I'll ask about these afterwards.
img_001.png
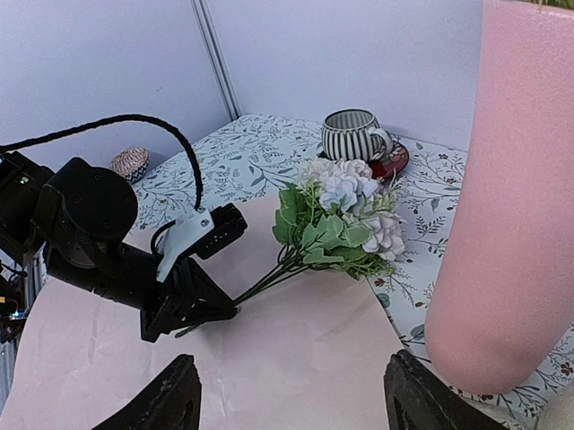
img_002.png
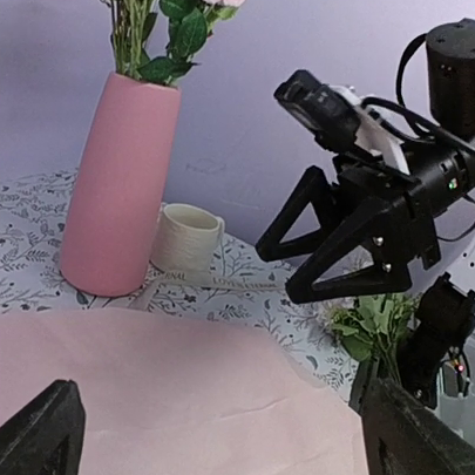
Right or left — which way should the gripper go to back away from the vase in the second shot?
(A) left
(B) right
(B)
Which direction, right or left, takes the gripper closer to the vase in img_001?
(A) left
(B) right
(B)
